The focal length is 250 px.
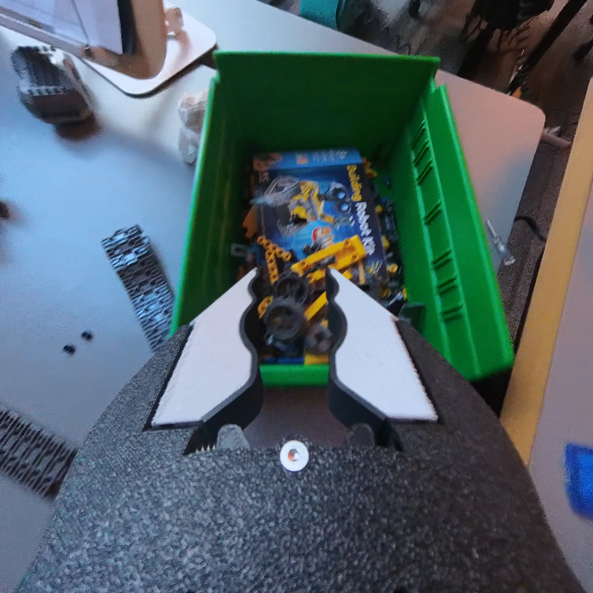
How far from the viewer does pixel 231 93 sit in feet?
0.839

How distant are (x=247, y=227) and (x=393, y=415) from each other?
253 millimetres

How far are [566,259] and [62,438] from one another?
1.509 feet

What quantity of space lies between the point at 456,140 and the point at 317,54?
15.0 centimetres

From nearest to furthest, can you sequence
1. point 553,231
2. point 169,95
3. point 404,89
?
point 553,231 < point 404,89 < point 169,95

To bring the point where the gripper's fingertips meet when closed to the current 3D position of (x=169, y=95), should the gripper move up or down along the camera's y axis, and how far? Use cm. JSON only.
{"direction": "up", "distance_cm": 26.8}

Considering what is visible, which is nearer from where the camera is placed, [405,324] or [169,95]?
[405,324]

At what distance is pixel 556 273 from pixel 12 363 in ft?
1.637

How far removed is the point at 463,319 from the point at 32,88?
0.513 metres

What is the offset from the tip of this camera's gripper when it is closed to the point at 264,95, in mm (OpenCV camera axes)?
(-33, -195, 106)

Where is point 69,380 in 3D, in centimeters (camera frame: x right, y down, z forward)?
(-21.5, 8.0, 23.6)

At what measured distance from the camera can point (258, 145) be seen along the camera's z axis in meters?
0.307

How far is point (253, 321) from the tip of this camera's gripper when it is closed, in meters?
0.059

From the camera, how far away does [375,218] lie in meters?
0.262

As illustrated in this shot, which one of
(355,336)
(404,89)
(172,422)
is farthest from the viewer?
(404,89)

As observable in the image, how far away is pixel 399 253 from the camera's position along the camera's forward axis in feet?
0.917

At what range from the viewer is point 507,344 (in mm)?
155

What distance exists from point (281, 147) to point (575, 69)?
2.175 m

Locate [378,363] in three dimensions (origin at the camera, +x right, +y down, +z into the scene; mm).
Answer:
(26, 21, 78)

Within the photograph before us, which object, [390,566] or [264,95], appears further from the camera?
[264,95]

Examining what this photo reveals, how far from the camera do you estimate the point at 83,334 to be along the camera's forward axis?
24.7 centimetres

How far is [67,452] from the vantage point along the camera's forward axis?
0.708 ft

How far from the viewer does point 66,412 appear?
0.228m

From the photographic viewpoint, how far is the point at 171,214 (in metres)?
0.294

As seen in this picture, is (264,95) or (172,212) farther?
(172,212)

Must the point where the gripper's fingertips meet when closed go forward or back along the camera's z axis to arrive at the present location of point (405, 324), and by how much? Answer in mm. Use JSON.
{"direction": "back", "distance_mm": 59}

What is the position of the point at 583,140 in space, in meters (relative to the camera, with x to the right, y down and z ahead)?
(0.301, -0.164, 0.262)
